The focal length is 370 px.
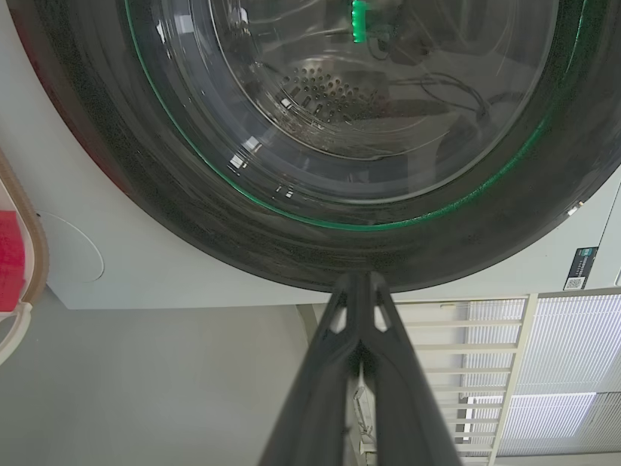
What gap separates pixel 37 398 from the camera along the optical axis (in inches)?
21.56

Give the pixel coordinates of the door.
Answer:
(78, 107)

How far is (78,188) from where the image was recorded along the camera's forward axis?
1.432ft

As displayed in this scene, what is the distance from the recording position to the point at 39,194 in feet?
1.489

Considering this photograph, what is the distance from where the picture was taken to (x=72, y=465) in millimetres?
598

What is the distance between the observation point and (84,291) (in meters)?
0.516

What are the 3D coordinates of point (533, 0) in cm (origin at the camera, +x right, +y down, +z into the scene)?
(16.9, -17.9, 25.7)

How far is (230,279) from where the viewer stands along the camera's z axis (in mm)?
445

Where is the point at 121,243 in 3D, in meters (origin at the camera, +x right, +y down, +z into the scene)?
(-0.214, 0.012, 0.458)

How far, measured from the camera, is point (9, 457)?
50.5cm

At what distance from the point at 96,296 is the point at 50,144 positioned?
0.199 meters

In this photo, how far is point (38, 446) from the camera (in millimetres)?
548
